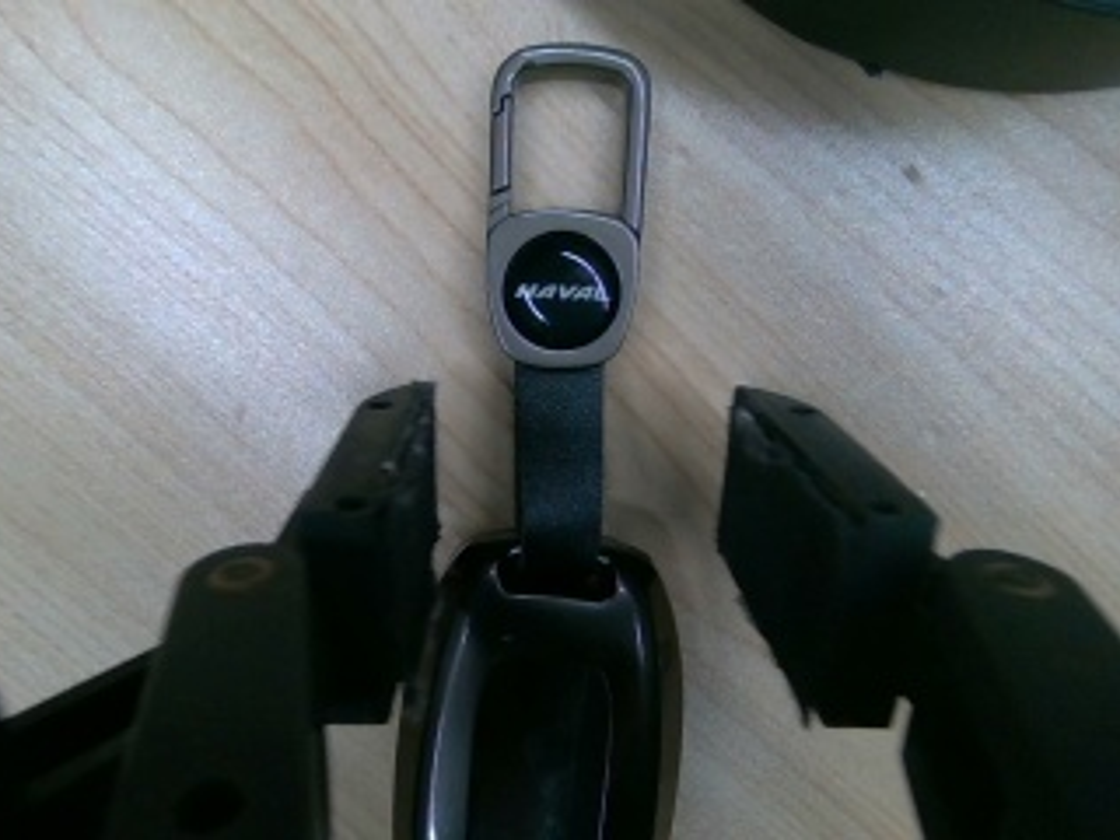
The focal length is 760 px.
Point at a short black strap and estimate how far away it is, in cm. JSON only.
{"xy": [561, 393], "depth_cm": 10.5}
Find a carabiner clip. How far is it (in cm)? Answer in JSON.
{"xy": [561, 253], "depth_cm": 10.1}
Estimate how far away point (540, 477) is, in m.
0.103
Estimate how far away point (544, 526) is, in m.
0.104
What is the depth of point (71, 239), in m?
0.112
